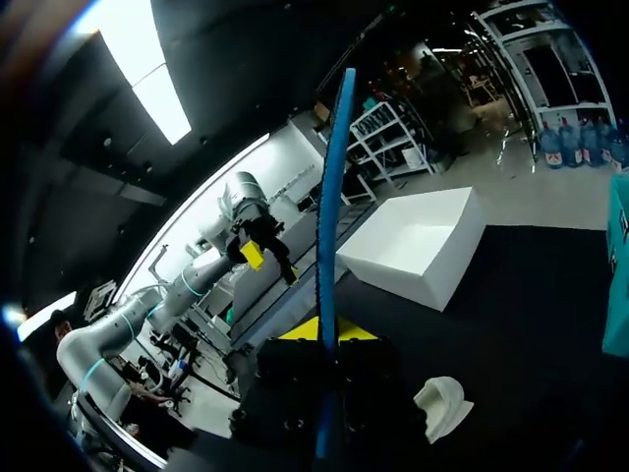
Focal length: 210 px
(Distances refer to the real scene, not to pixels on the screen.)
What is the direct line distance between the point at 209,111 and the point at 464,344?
442.1 cm
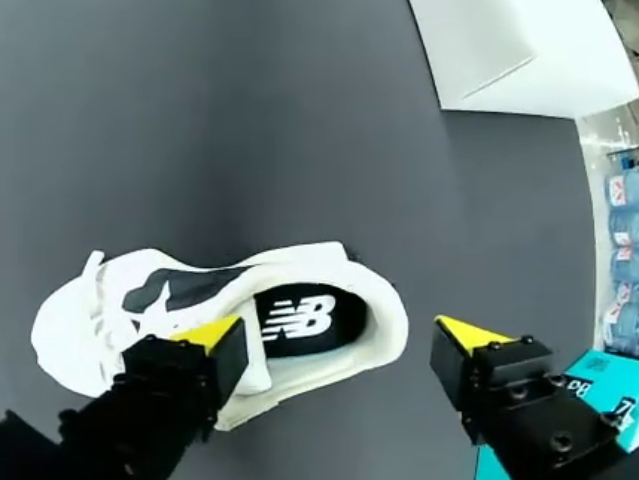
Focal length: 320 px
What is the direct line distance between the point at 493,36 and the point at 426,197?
16.5 cm
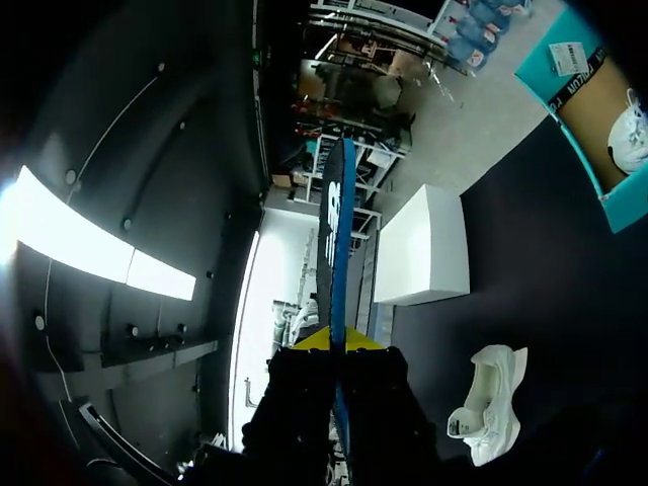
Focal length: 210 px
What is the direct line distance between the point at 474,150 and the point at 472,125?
29.7 cm
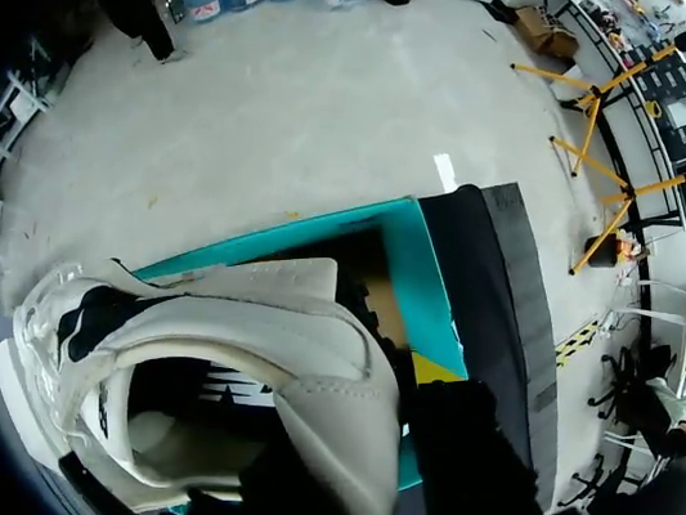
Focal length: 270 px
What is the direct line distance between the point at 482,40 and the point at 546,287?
186.0 cm
